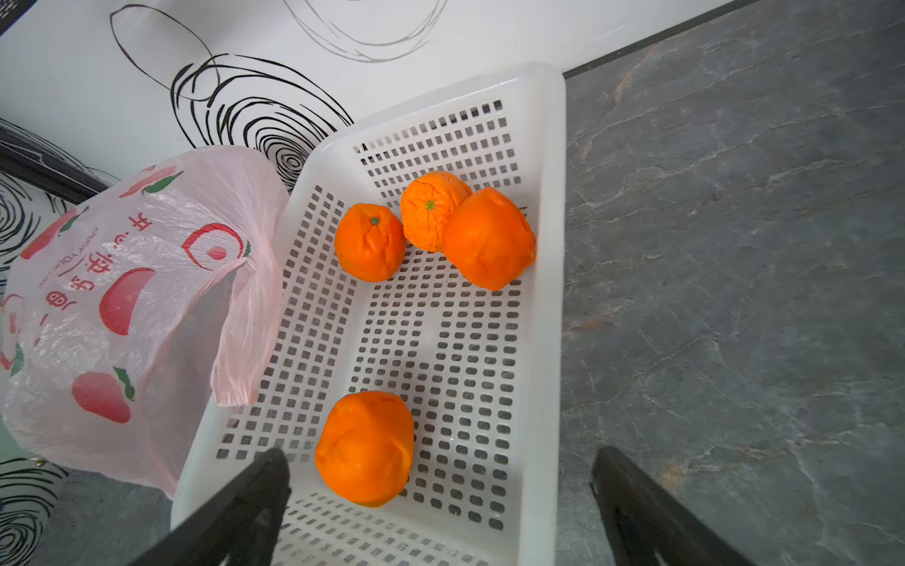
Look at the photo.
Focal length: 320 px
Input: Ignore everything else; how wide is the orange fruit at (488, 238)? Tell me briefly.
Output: Close to 6.3 centimetres.
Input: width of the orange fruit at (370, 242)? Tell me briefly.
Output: Close to 6.6 centimetres.
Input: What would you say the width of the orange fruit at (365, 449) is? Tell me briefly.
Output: Around 7.0 centimetres across.
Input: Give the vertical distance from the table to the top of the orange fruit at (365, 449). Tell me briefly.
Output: It reaches 7.1 centimetres.
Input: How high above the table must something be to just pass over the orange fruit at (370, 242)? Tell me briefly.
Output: Its top is 7.9 centimetres up.
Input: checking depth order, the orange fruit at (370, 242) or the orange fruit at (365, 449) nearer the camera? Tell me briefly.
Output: The orange fruit at (365, 449) is closer to the camera.
